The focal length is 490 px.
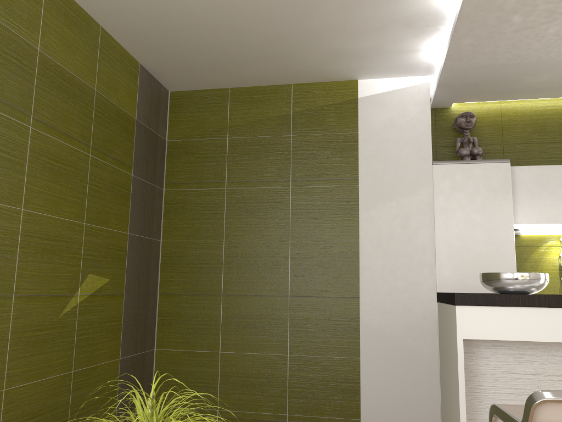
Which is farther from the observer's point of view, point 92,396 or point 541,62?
point 541,62

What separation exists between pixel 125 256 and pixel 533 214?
291 cm

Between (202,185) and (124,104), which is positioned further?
(202,185)

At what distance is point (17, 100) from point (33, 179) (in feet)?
1.27

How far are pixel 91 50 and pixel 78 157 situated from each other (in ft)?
2.25

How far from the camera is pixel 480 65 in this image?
3.32 m

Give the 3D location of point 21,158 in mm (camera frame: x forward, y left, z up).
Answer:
(2362, 1258, 254)

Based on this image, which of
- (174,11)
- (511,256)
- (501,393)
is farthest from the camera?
(511,256)

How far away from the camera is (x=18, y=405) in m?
2.32

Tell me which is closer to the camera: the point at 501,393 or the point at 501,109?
the point at 501,393

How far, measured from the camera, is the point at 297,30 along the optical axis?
3.08 metres

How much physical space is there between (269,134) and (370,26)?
118 centimetres

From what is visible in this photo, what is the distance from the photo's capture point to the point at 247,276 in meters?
3.71

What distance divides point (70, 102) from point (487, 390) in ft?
8.62

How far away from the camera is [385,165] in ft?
12.0

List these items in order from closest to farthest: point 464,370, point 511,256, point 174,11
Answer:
point 464,370 < point 174,11 < point 511,256

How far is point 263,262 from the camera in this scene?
3706 millimetres

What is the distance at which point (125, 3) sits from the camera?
9.24 ft

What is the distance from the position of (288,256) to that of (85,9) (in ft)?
6.93

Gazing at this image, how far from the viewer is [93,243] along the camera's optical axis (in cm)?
295

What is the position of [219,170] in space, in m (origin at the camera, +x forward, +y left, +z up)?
(3.89, 0.49, 0.32)

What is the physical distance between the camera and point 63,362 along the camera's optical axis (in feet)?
8.73

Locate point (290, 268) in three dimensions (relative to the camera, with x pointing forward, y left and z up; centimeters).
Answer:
(366, -7, -43)
